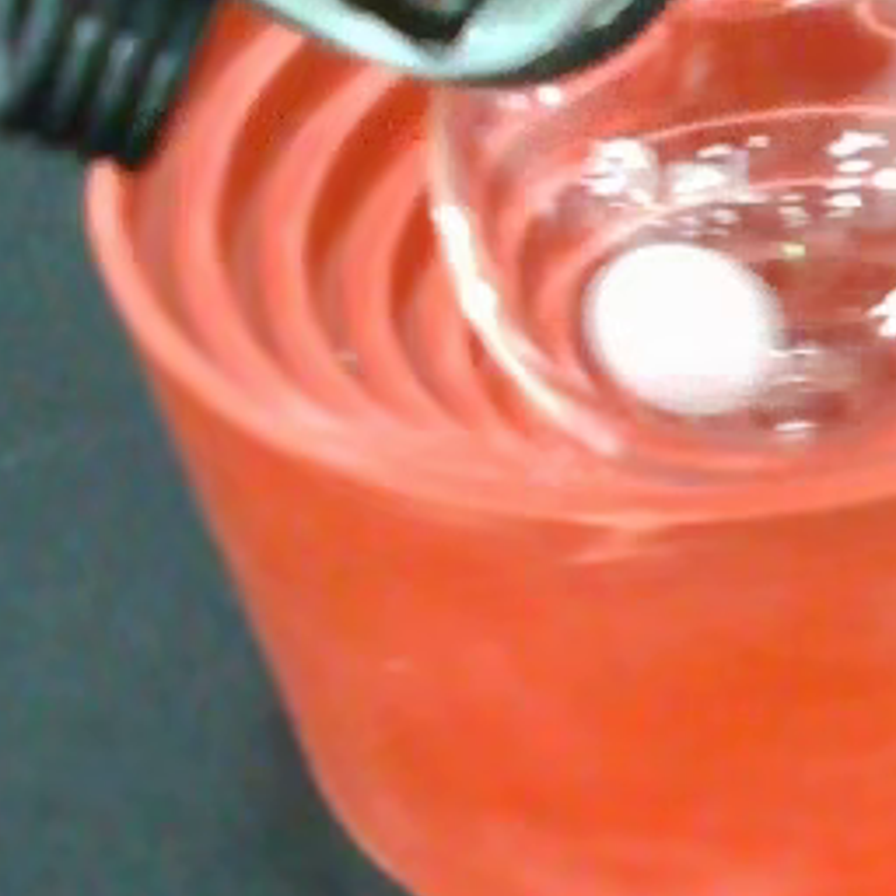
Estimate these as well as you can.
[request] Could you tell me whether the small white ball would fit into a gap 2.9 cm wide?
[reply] Yes.
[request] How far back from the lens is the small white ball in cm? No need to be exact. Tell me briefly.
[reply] From the lens, the small white ball is about 14 cm away.
